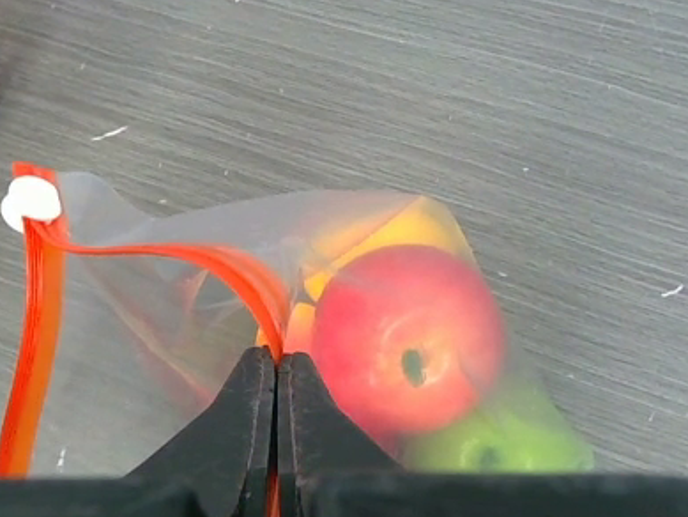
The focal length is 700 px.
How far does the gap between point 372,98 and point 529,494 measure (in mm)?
408

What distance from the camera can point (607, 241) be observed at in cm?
39.3

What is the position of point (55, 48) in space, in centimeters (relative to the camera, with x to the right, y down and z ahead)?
(-19.4, -14.1, 45.6)

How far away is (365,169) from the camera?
0.41m

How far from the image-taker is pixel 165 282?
1.310 ft

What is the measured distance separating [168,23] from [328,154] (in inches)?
5.71

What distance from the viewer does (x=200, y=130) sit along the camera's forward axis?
1.413ft

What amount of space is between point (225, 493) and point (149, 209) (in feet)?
1.19

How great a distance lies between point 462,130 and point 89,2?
0.27m

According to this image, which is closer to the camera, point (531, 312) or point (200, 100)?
point (531, 312)

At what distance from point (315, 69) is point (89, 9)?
0.17 metres

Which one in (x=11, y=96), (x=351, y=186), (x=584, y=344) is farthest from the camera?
(x=11, y=96)

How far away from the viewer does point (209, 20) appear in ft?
1.49

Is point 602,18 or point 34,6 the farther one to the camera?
point 34,6

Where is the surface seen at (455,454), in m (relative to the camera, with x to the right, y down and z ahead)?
(0.055, 0.098, 0.351)

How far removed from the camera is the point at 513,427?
1.195ft

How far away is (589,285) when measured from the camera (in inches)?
15.22

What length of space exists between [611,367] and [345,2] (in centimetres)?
27.1

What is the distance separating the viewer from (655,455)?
359 millimetres

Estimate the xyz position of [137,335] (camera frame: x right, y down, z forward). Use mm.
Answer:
(-120, 45, 394)

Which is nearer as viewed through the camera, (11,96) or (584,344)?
(584,344)

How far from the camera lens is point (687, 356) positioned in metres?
0.37

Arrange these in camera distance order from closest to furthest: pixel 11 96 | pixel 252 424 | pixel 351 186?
1. pixel 252 424
2. pixel 351 186
3. pixel 11 96
